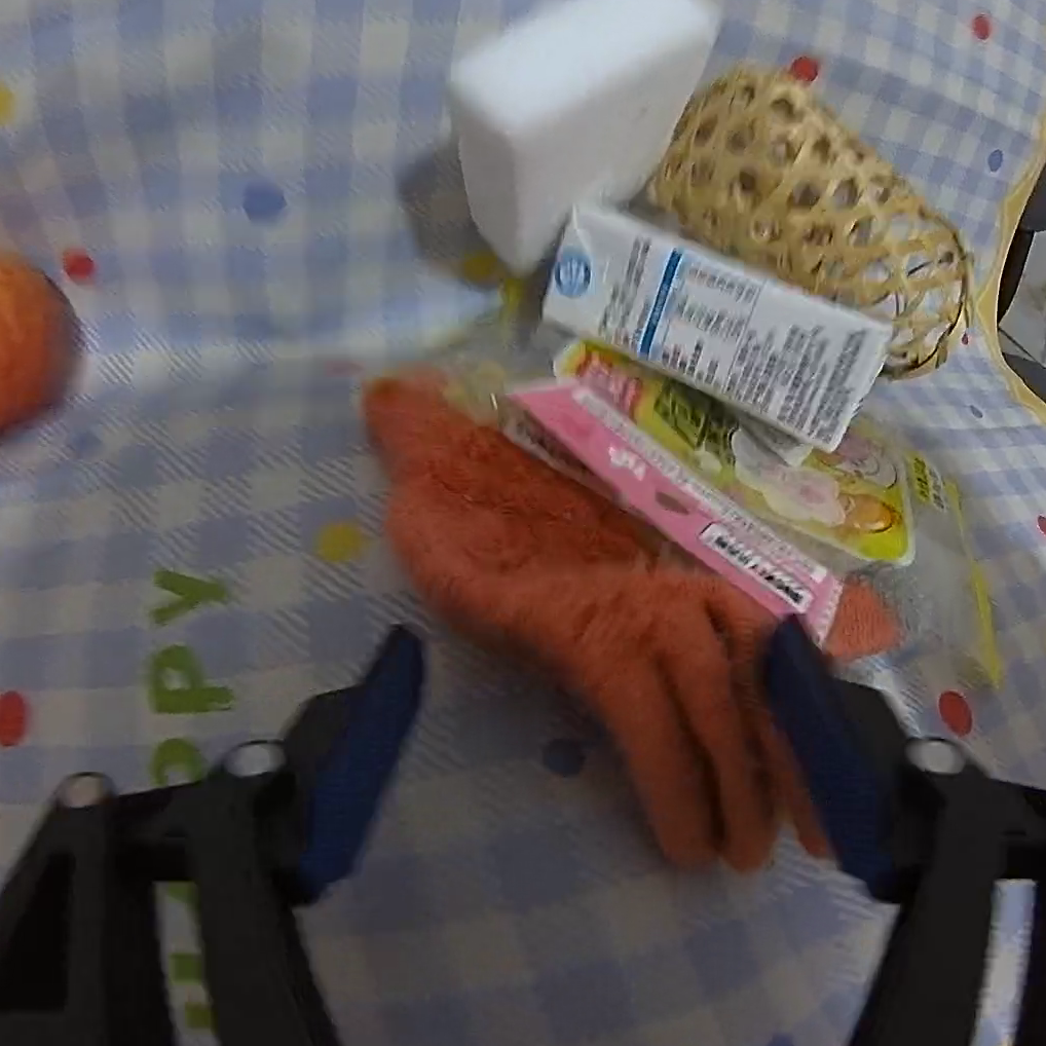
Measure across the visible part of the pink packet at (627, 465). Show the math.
Real size: about 9.5 cm
Edges: (514, 389), (837, 607)
Size in the image = sqrt((837 - 514)^2 + (607 - 389)^2) = 390 px
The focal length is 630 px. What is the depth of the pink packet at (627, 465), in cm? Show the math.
Depth = focal length * real size / size in the image = 630 * 9.5 / 390 = 15.3 cm
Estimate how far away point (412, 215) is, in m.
0.204
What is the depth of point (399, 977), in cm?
8.9
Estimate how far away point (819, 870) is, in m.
0.119
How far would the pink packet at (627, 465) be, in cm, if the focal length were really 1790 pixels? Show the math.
Depth = focal length * real size / size in the image = 1790 * 9.5 / 390 = 43.6 cm
